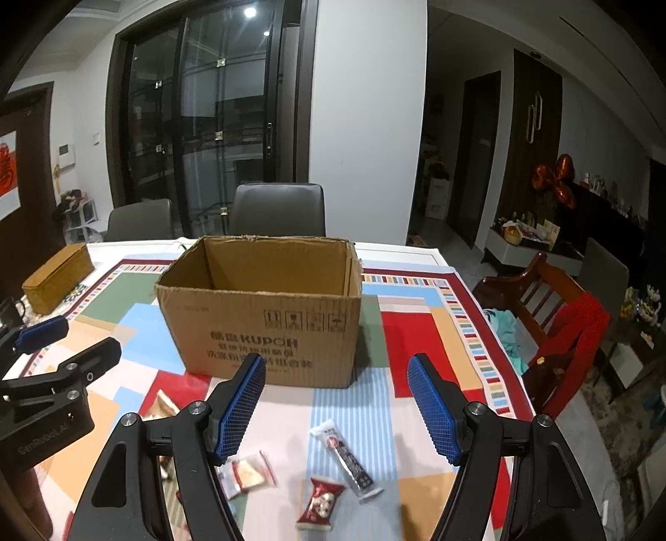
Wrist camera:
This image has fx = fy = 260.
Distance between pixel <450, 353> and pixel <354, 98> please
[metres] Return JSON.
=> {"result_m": 1.277}
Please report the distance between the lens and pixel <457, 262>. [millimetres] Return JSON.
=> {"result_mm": 2298}
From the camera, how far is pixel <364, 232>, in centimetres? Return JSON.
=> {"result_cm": 148.1}
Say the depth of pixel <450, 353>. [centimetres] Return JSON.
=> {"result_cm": 37.9}
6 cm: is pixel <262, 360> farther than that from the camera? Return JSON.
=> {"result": true}
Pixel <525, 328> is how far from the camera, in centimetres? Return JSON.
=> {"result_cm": 66.4}
